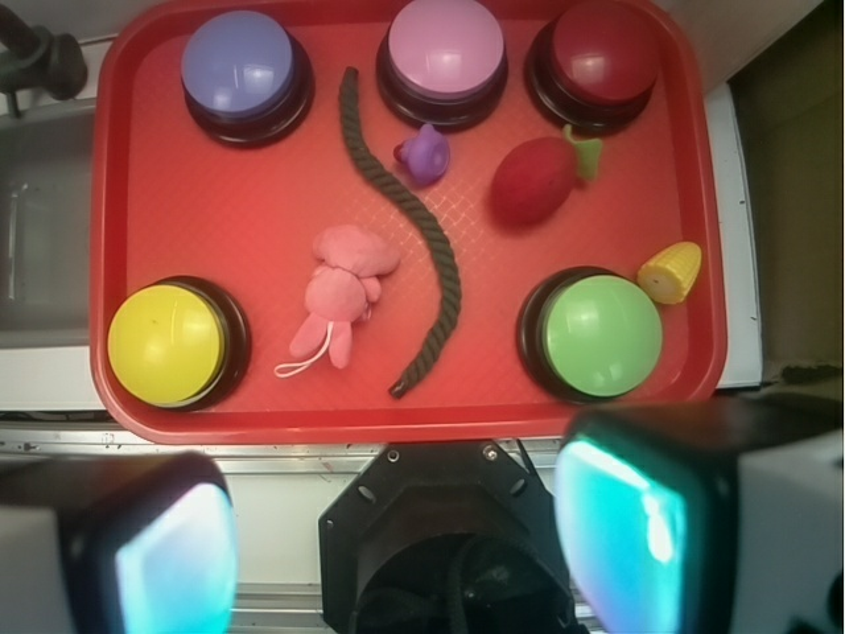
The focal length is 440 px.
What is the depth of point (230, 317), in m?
0.258
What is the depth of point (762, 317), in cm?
29.8
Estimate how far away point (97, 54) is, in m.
0.290
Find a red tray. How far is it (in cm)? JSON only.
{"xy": [186, 205], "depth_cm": 28.3}
